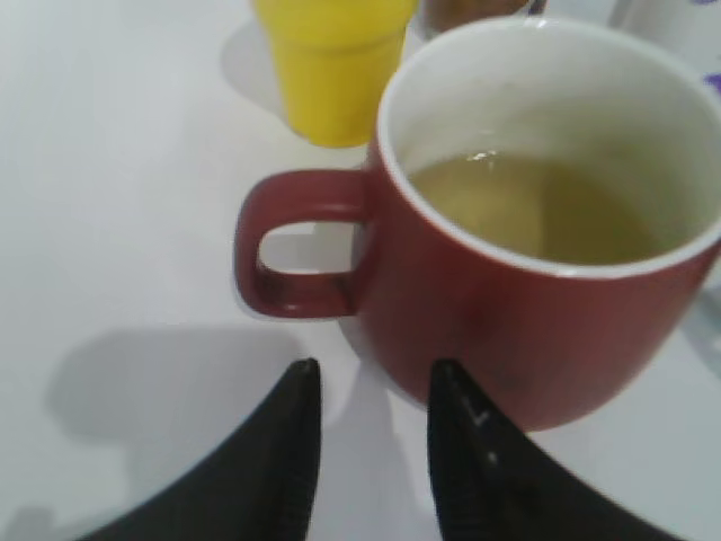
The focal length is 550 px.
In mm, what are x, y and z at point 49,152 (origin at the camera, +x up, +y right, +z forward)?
(41, -129, 231)

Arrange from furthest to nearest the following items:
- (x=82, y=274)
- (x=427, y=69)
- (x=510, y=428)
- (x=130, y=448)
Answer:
(x=82, y=274) > (x=130, y=448) > (x=427, y=69) > (x=510, y=428)

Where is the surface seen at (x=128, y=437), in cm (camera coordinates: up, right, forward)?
(-5.5, -6.8, 16.5)

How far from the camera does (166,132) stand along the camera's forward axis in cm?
23.8

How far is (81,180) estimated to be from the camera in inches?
8.75

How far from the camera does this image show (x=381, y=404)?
0.557 feet

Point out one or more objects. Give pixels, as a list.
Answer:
- red cup [541, 249]

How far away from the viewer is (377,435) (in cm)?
16.4

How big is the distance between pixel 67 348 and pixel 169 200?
0.216 ft

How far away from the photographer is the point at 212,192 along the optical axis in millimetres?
218

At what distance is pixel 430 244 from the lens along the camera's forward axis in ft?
0.371

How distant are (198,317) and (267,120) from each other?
0.097m

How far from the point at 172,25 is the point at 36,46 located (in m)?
0.065

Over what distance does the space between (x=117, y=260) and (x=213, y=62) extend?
114 mm

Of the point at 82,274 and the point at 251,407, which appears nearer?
the point at 251,407

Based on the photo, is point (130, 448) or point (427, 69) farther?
point (130, 448)

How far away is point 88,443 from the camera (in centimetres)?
16.4

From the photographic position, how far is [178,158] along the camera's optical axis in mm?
229
